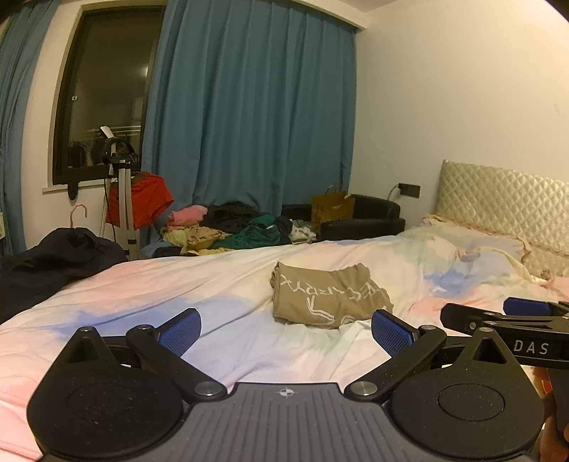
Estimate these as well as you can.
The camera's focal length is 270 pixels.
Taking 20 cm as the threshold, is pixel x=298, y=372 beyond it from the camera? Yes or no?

yes

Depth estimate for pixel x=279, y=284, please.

around 57.5 cm

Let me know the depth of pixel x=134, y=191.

around 116.7 cm

